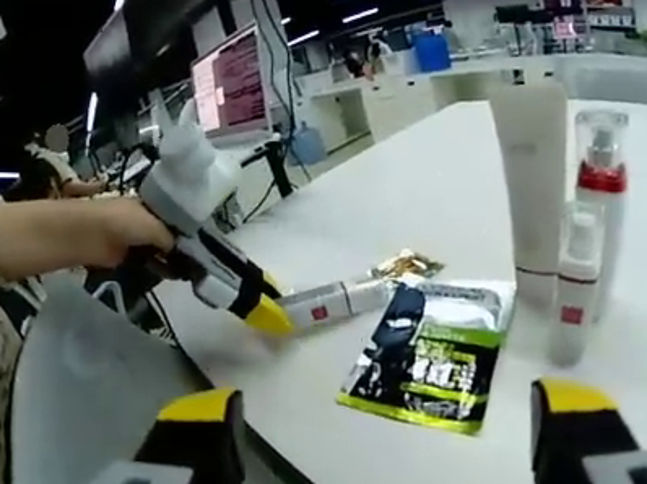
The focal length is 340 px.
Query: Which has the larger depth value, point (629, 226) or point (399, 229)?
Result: point (399, 229)
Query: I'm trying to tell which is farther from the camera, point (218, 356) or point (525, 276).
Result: point (218, 356)
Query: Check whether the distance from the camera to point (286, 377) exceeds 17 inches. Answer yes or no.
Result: no
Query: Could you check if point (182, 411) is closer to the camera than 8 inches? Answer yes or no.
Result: yes
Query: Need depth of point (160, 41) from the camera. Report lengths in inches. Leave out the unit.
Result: 25
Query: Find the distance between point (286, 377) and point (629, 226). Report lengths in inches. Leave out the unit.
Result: 16
